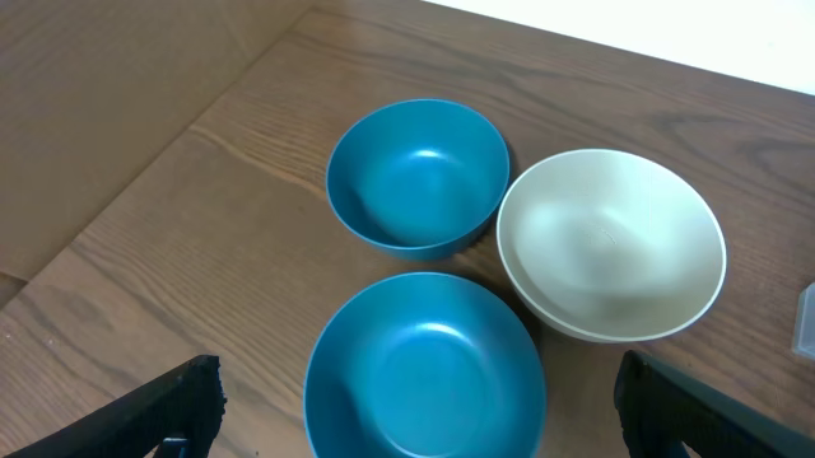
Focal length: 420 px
Which side of the white cup is its near side to the gripper, left or right, as the camera sees it? left
If this photo were rotated a quarter turn anticlockwise, which part would the white cup end up in, top or bottom? top
